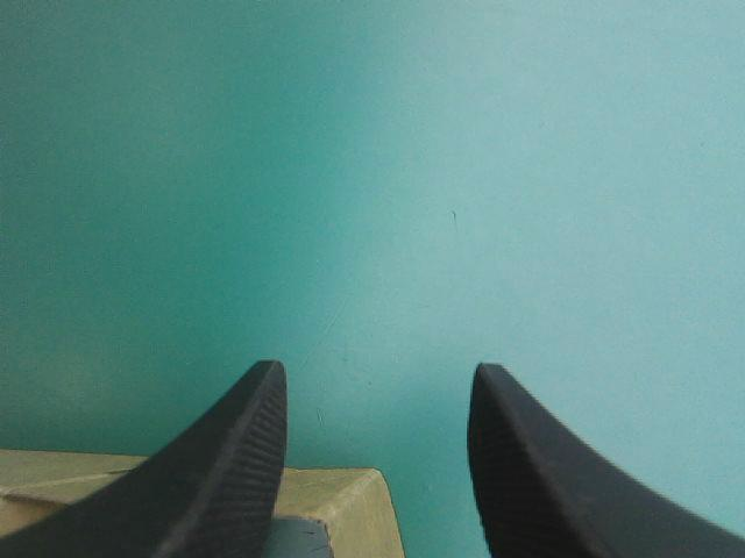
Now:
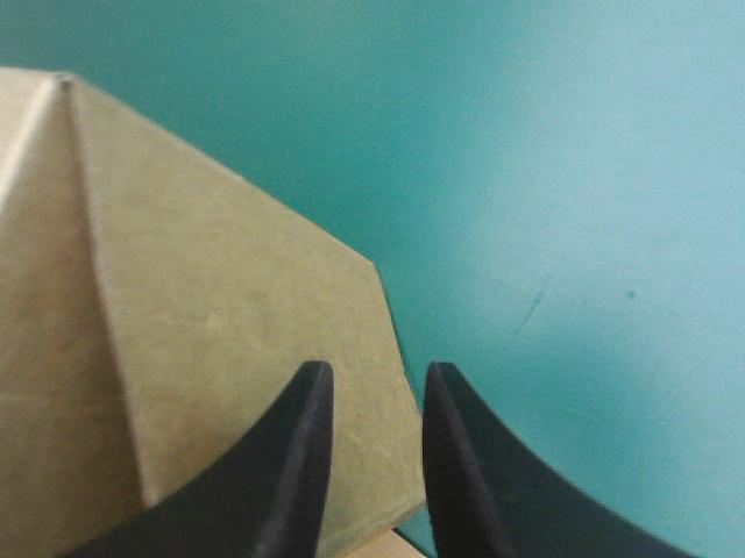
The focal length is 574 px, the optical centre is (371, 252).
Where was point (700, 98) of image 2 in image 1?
[454, 346]
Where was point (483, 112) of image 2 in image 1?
[317, 358]
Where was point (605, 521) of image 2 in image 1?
on the gripper
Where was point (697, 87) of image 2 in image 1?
[451, 340]
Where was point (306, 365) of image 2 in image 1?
on the gripper
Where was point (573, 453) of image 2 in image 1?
out of view
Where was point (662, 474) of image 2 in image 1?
out of view
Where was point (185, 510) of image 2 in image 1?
on the gripper
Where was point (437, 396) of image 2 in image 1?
on the gripper
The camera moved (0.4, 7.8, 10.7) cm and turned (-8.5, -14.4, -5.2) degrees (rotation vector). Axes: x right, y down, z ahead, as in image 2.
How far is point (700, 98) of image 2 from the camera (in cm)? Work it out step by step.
Same point in image 1: (454, 346)
Lens distortion: small
Corrected for the turn = (454, 346) rotated by (8.5, 14.4, 5.2) degrees = (602, 278)
Parallax in y = 278 - 98 = 180 px
Pixels from centre = 278 - 252 = 26 px
Depth = (focal length × move down - pixels from centre × move ahead) / parallax = (574 × 7.8 - 26 × 10.7) / 180 = (4477.2 - 278.2) / 180 = 4199 / 180 = 23.3 cm
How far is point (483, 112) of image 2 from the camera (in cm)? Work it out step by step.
Same point in image 1: (317, 358)
Lens distortion: small
Corrected for the turn = (317, 358) rotated by (8.5, 14.4, 5.2) degrees = (456, 273)
Parallax in y = 273 - 112 = 161 px
Pixels from centre = 273 - 252 = 21 px
Depth = (focal length × move down - pixels from centre × move ahead) / parallax = (574 × 7.8 - 21 × 10.7) / 161 = (4477.2 - 224.7) / 161 = 4252.5 / 161 = 26.4 cm
